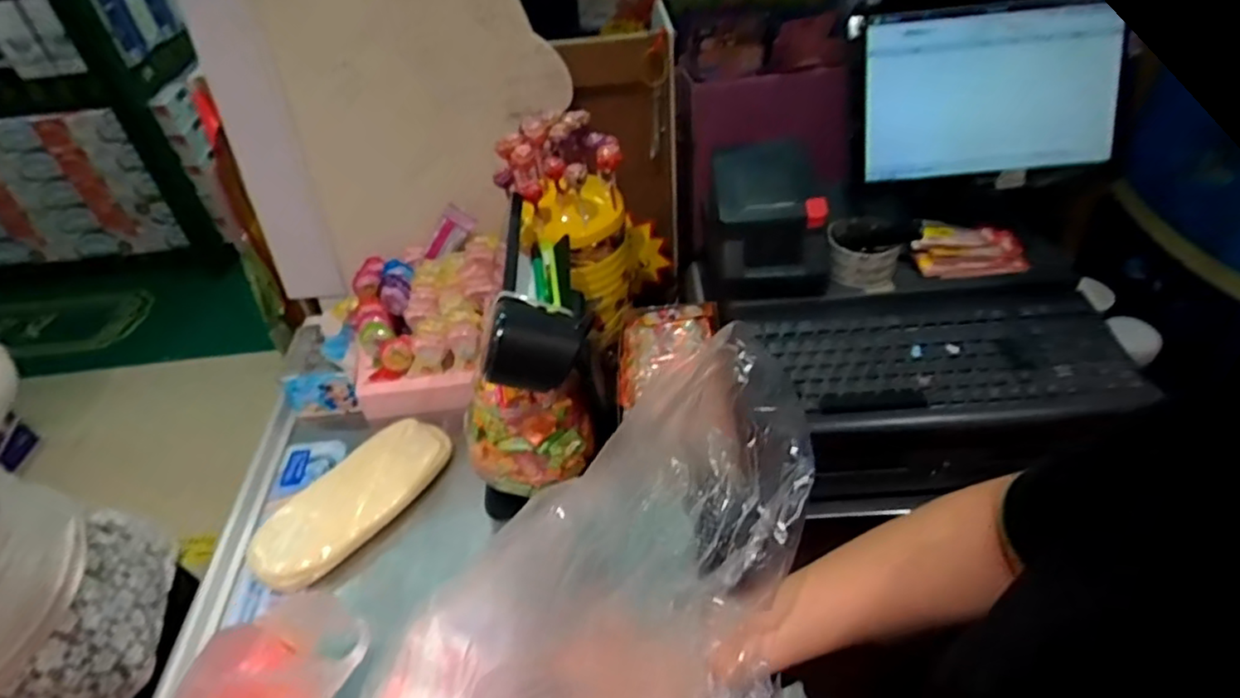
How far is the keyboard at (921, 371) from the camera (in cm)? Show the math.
Endpoints: (734, 304), (1158, 396)
Actual size ≈ 46.2 cm
Size in pixels = sqrt((1158 - 734)^2 + (396 - 304)^2) = 434 px
Focal length ≈ 660 px
Distance from the camera = focal length * actual size / size in pixels = 660 * 46.2 / 434 = 70.3 cm
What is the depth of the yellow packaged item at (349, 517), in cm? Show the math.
Endpoints: (258, 578), (441, 429)
Actual size ≈ 27.2 cm
Size in pixels = sqrt((441 - 258)^2 + (578 - 429)^2) = 236 px
Distance from the camera = focal length * actual size / size in pixels = 660 * 27.2 / 236 = 76.1 cm
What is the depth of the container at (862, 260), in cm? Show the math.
Endpoints: (864, 217), (864, 293)
Actual size ≈ 8.7 cm
Size in pixels = 293 - 217 = 76 px
Distance from the camera = focal length * actual size / size in pixels = 660 * 8.7 / 76 = 75.6 cm
